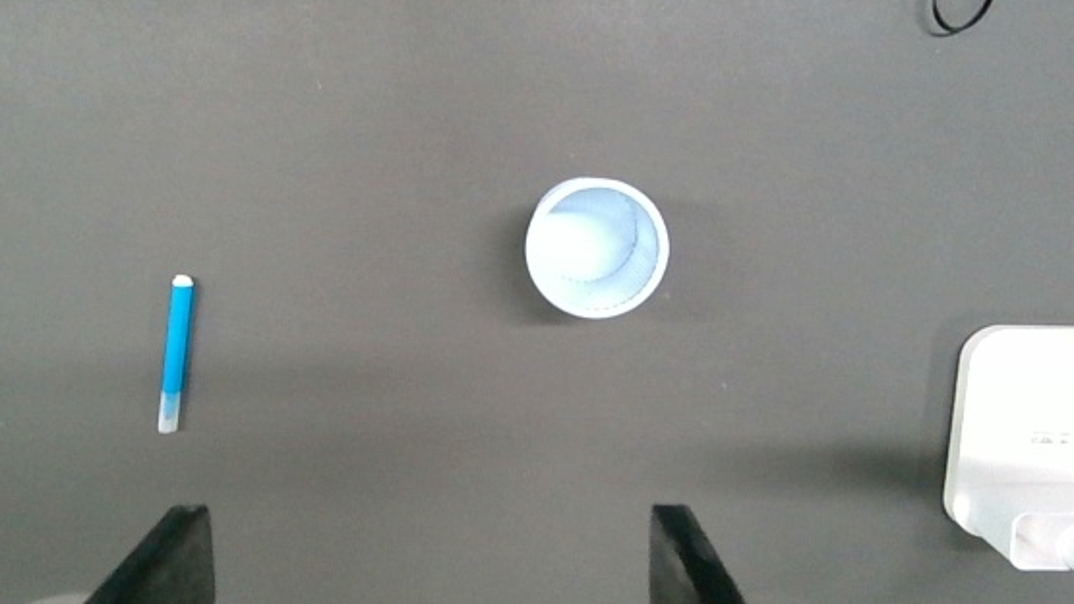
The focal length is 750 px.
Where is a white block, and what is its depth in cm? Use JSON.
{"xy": [1016, 450], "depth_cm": 56.4}
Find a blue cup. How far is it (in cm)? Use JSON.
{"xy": [596, 246], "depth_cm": 55.2}
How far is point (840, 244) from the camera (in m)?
0.562
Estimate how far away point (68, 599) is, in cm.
64.5
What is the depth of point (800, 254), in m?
0.565
